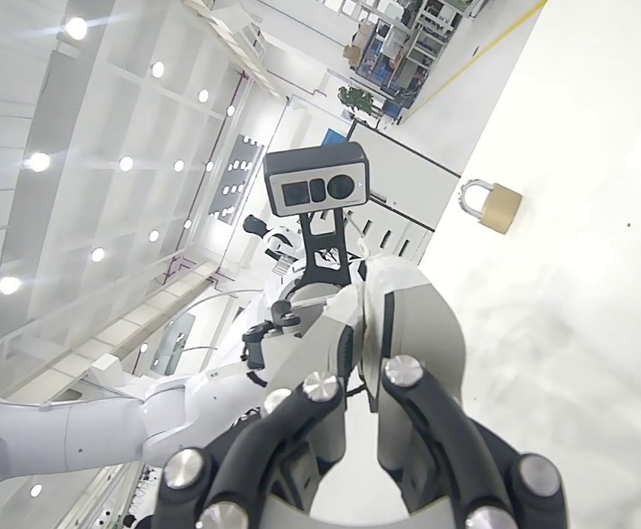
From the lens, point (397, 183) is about 1.981 metres away.
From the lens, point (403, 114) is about 5.626 metres away.
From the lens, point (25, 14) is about 2.805 metres away.
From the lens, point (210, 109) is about 5.816 metres away.
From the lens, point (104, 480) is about 4.973 metres away.
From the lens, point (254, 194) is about 6.410 metres away.
